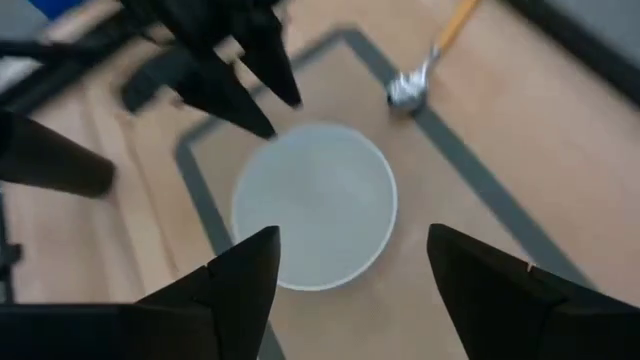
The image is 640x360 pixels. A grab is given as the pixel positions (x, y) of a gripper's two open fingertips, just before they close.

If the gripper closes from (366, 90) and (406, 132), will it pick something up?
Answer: No

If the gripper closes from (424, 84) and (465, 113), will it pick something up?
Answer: No

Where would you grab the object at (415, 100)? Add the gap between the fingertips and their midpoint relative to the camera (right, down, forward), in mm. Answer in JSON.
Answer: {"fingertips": [[392, 78], [424, 111]], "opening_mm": 58, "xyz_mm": [98, -98, 366]}

